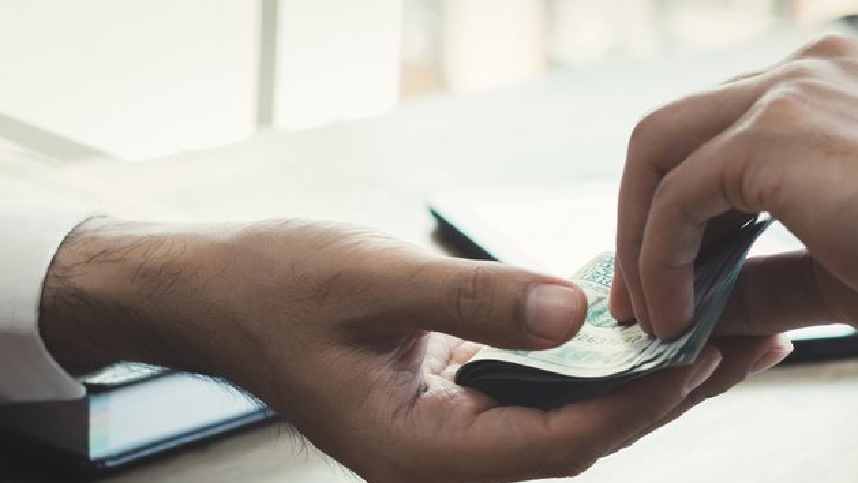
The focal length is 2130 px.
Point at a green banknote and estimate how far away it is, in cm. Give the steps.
Pixel: (610, 339)
Opposite edges: (493, 396), (768, 224)
Apparent size = sqrt((768 - 493)**2 + (396 - 224)**2) = 324 px
Actual size ~ 9.1 cm
Distance from the camera = focal length * actual size / apparent size = 2130 * 9.1 / 324 = 59.8 cm
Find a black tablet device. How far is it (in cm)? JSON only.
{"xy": [585, 235], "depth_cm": 82.5}
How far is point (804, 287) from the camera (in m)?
0.65
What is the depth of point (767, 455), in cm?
69.8
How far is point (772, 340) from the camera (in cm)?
63.5
